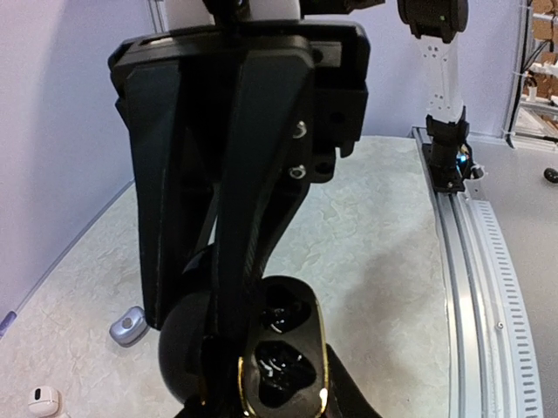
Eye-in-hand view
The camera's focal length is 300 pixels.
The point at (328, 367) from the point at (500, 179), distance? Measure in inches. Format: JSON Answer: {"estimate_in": 26.7}
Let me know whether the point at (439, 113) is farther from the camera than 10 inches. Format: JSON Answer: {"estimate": true}
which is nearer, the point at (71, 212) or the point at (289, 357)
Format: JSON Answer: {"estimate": "point at (289, 357)"}
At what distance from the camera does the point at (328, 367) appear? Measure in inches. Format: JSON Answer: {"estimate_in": 2.7}
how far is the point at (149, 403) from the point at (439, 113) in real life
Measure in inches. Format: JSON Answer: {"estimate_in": 25.3}
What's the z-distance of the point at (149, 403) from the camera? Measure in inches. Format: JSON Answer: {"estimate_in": 11.1}
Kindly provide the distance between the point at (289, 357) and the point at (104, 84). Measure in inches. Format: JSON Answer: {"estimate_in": 30.8}
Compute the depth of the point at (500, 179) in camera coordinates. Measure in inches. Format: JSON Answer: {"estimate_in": 21.0}
